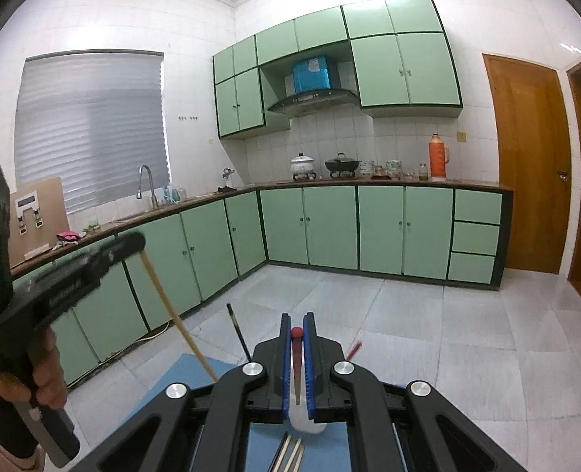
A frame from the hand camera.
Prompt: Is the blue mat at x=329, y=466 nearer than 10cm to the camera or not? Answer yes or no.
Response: no

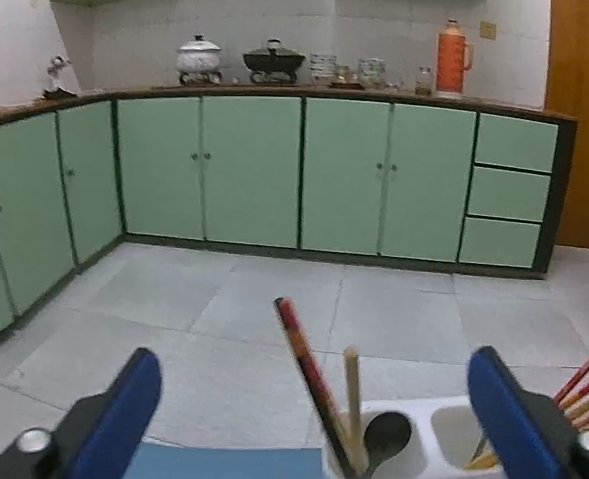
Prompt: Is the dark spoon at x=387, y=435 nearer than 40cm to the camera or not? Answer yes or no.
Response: yes

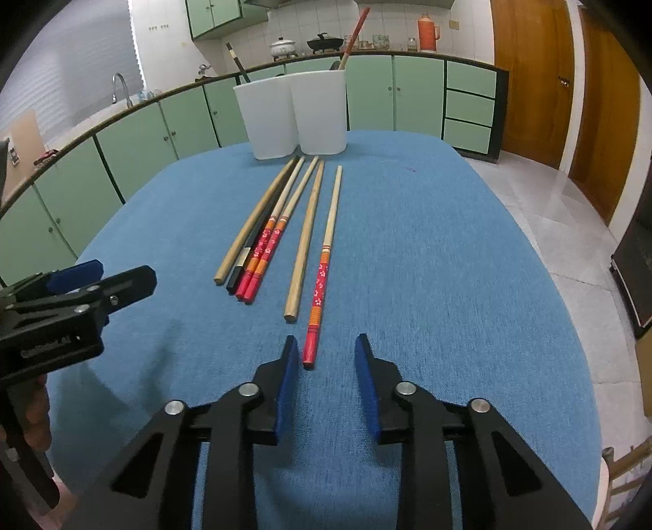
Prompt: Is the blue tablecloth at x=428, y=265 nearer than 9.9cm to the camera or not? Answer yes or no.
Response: no

